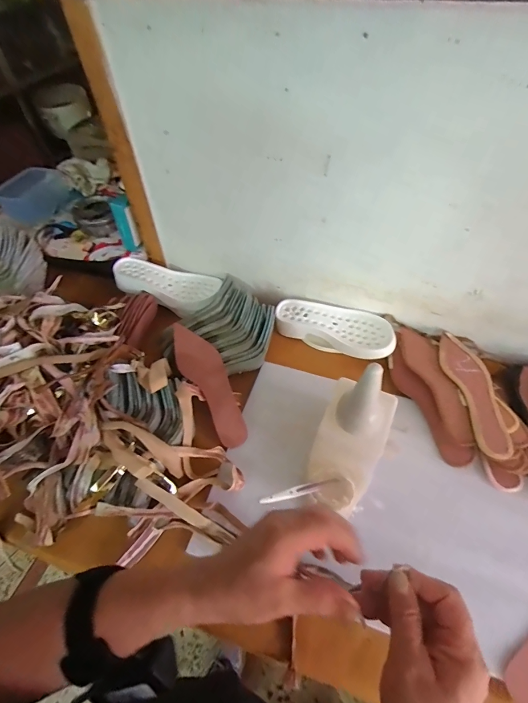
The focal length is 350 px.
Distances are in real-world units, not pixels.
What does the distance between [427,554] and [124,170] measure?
0.830 meters

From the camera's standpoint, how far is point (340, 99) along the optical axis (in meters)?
0.485

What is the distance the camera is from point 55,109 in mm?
1941

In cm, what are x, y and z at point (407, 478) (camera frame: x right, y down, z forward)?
(23.9, 21.2, 58.2)

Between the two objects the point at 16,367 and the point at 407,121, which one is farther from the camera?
the point at 16,367

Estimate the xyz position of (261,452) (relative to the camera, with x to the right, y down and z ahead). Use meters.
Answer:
(-0.005, 0.180, 0.623)

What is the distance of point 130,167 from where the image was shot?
665 mm

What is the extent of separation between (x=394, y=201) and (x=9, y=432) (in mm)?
710

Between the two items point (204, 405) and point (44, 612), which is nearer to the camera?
point (44, 612)

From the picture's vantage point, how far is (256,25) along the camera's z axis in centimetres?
44.2

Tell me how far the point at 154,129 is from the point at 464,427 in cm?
72.5

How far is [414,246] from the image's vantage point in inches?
23.86

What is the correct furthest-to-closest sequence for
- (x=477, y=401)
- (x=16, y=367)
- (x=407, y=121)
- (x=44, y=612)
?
(x=477, y=401) → (x=16, y=367) → (x=407, y=121) → (x=44, y=612)

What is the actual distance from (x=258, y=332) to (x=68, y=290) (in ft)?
1.465

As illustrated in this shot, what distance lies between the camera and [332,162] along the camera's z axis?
0.554 metres

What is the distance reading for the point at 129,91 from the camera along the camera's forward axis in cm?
55.4

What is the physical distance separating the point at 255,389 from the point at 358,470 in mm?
252

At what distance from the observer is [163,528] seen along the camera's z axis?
21.27 inches

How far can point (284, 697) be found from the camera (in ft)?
3.003

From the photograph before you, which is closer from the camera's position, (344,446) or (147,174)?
(344,446)

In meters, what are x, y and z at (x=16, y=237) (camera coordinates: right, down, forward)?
(-0.581, -0.269, 0.819)

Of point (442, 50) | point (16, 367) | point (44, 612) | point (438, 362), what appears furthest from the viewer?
point (438, 362)

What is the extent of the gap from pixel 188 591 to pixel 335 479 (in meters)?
0.330
